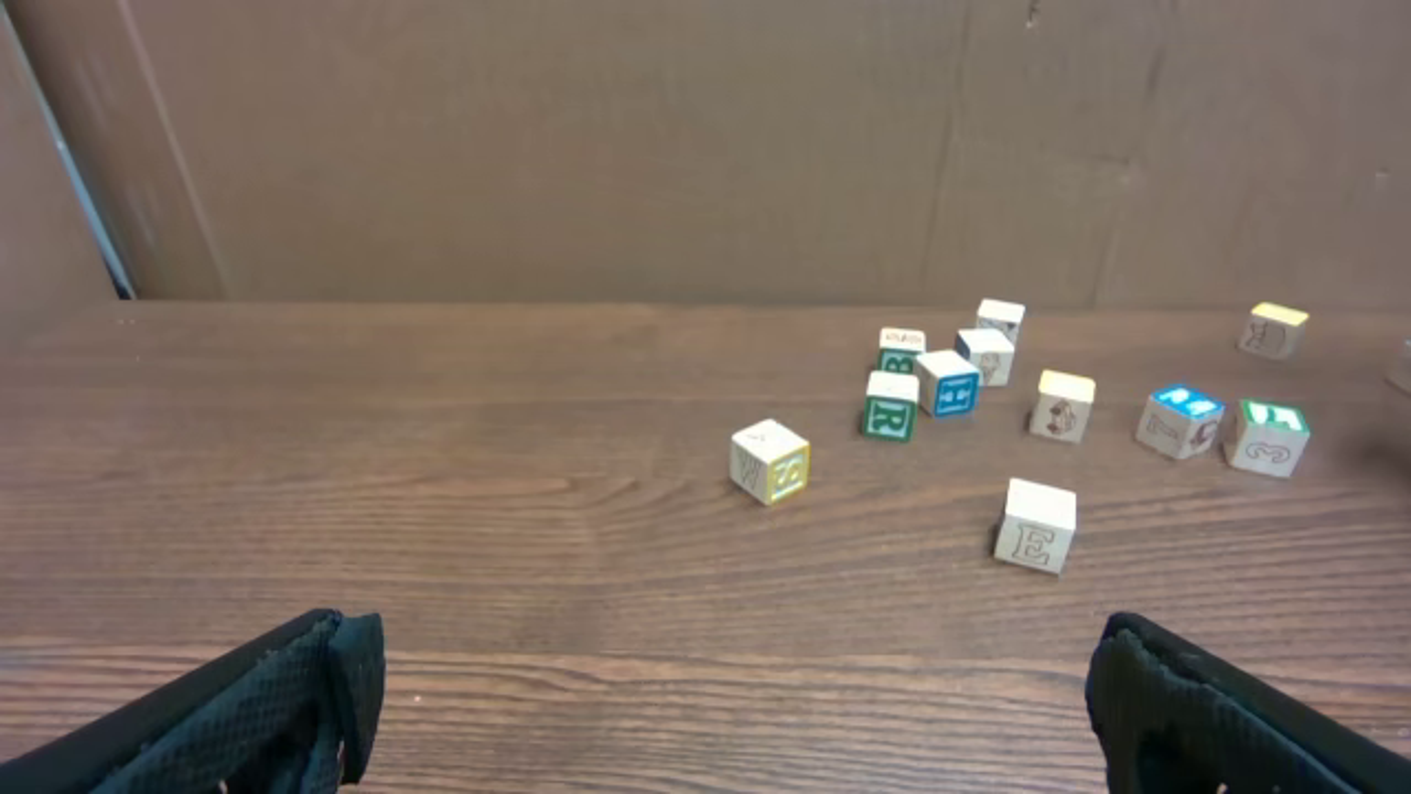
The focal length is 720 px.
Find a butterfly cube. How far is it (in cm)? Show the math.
Location: (1178, 428)
Edges: (1167, 456), (1194, 390)
Apparent size = sqrt((1194 - 1167)^2 + (456 - 390)^2) = 71 px
Physical size: about 4.2 cm
Distance from the camera = focal length * physical size / apparent size = 720 * 4.2 / 71 = 42.6 cm
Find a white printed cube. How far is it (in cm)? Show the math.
Location: (1041, 506)
Edges: (1028, 565), (1048, 485)
Apparent size = sqrt((1048 - 1028)^2 + (565 - 485)^2) = 82 px
Physical size: about 3.9 cm
Distance from the camera = focal length * physical size / apparent size = 720 * 3.9 / 82 = 34.2 cm
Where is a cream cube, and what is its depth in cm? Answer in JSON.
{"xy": [1275, 323], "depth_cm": 52.0}
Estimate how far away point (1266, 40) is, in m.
0.512
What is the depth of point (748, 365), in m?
0.527
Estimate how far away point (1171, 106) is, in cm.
53.7
